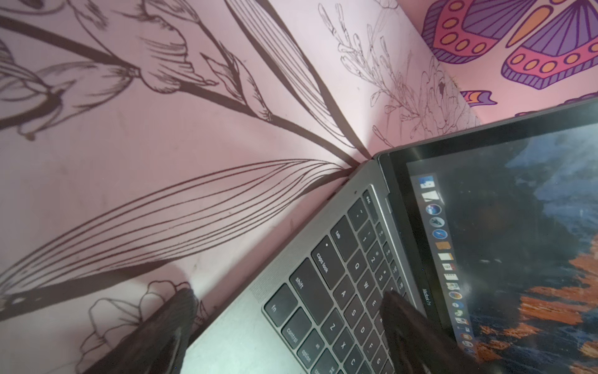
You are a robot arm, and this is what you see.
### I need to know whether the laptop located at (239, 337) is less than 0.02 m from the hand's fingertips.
No.

